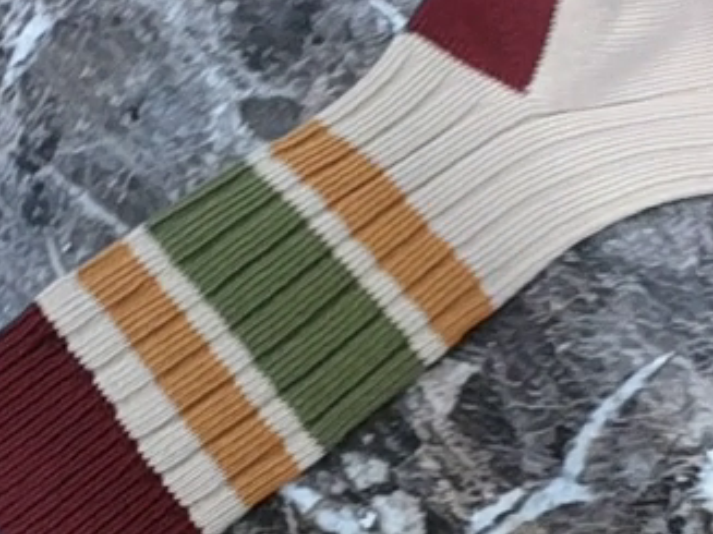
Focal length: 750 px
> Need depth of point (288, 94) from the camera. In cm, please. Roughly is fine.
Close to 20 cm.
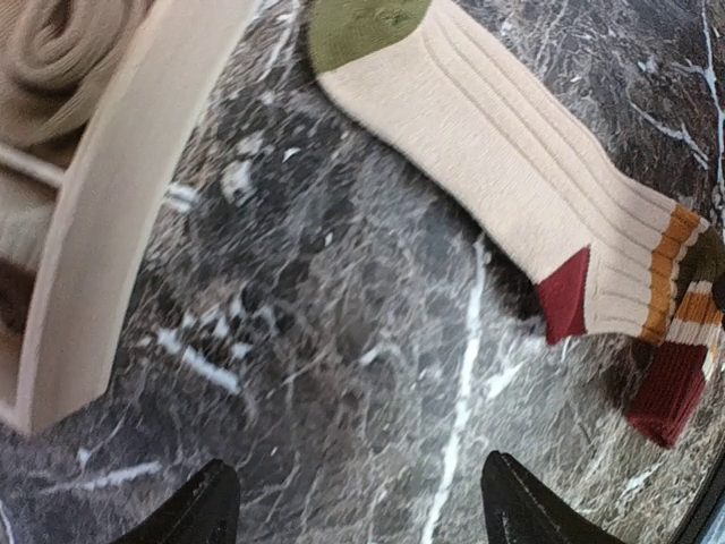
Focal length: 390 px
> Need depth of point (105, 434) from the camera. In cm, please. Roughly is fine.
Close to 14 cm.
